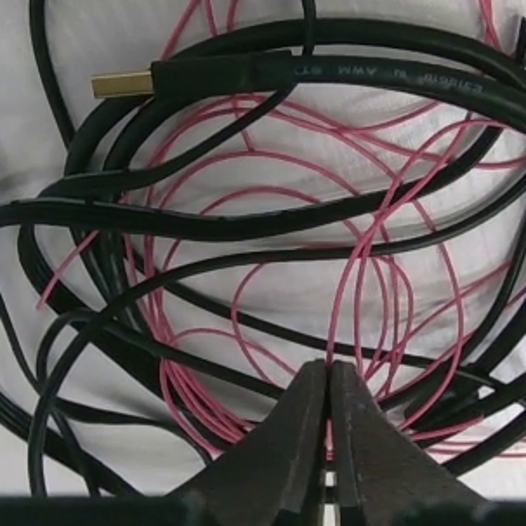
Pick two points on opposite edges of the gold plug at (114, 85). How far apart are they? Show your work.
Physical span ~ 1.2 cm
Endpoints: (93, 87), (152, 82)
Apparent span = sqrt((152 - 93)**2 + (87 - 82)**2) = 59 px
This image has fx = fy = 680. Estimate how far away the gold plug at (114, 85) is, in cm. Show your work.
Distance = focal length * physical span / apparent span = 680 * 1.2 / 59 = 13.8 cm
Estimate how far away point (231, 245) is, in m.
0.179
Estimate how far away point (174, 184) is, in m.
0.170
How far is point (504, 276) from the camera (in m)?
0.187
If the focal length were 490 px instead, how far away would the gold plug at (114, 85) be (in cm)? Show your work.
Distance = focal length * physical span / apparent span = 490 * 1.2 / 59 = 10.0 cm
